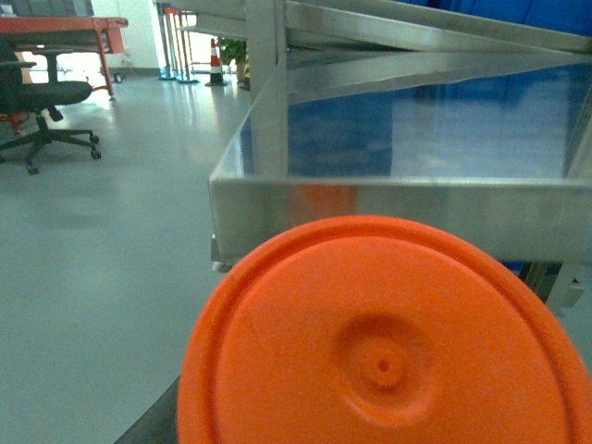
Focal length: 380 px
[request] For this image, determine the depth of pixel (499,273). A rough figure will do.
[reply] 7 cm
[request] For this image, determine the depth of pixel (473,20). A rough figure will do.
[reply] 67 cm
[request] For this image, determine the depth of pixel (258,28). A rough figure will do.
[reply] 63 cm
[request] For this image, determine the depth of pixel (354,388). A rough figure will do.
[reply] 7 cm
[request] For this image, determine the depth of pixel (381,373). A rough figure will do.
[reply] 7 cm
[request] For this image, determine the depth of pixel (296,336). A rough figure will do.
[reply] 7 cm
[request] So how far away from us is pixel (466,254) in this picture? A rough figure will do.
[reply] 7 cm
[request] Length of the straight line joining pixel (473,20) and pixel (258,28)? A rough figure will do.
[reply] 39 cm
